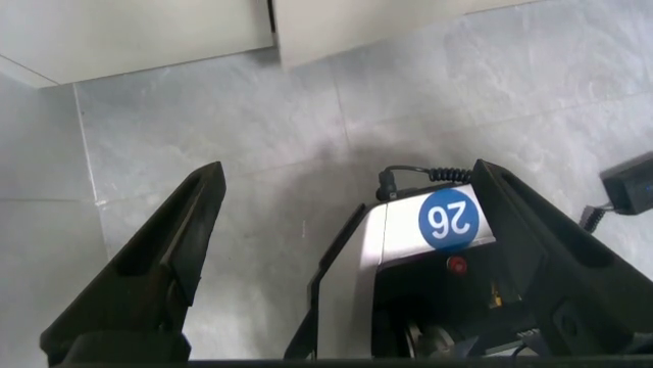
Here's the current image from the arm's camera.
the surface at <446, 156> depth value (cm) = 78.7
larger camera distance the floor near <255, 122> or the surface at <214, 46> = floor near <255, 122>
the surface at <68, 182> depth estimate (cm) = 61.5
